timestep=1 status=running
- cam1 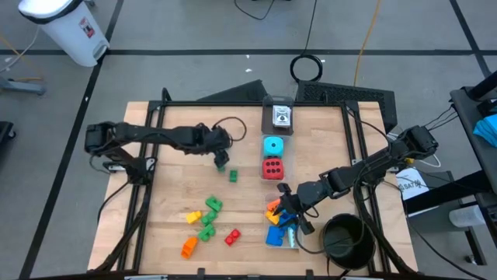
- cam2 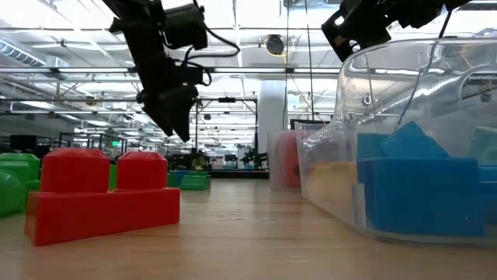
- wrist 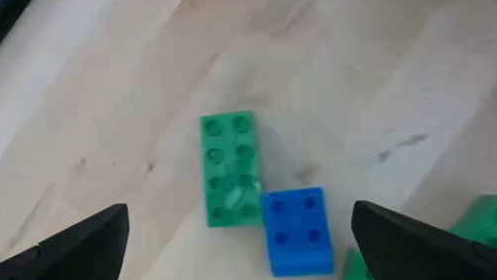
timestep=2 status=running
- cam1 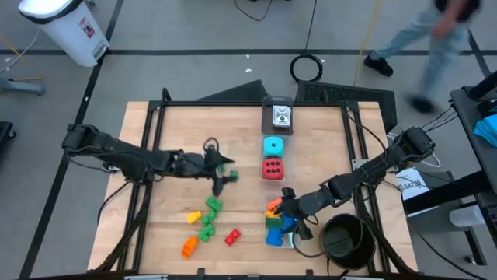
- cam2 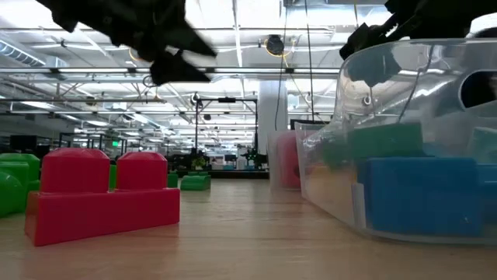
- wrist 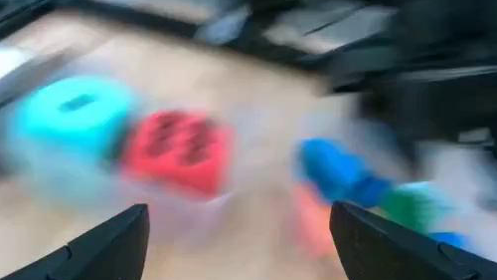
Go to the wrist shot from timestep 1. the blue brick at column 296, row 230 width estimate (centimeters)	3.1
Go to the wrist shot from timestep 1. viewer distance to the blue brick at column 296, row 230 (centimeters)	16.2
